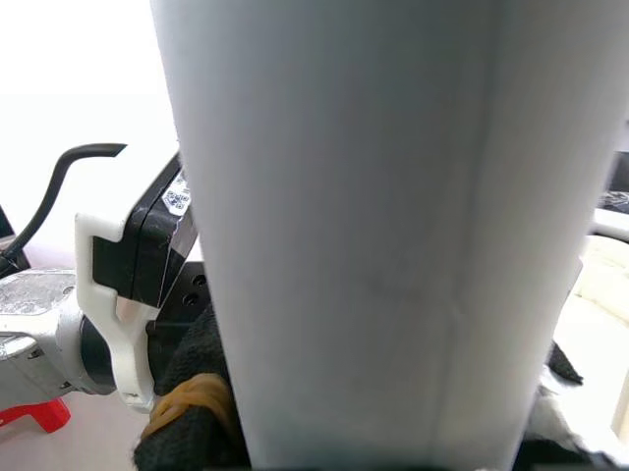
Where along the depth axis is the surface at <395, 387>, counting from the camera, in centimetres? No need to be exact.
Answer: Maybe 6 centimetres.
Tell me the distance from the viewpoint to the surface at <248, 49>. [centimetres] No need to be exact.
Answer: Looks like 4 centimetres.
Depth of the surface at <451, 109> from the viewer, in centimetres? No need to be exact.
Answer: The depth is 4 centimetres.
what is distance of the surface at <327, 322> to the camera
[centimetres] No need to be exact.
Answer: The depth is 5 centimetres.
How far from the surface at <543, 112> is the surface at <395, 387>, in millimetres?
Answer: approx 40 millimetres
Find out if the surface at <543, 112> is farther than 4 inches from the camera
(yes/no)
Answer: no
